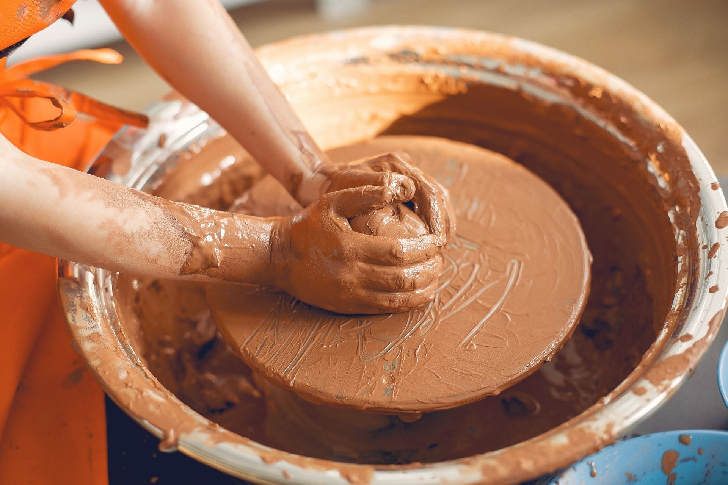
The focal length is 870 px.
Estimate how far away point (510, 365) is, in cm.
62.1
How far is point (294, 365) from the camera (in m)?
0.630
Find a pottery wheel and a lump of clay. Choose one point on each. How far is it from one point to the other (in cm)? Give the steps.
Pottery wheel: at (464, 316), depth ≈ 65.6 cm
Lump of clay: at (390, 222), depth ≈ 65.0 cm
Gap in the image plane ≈ 9.0 cm
Depth gap = 65.6 − 65.0 = 0.6 cm
Distance = √(gap in the image plane² + depth gap²) = √(9.0² + 0.6²) = 9.0 cm
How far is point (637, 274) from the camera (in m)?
0.782
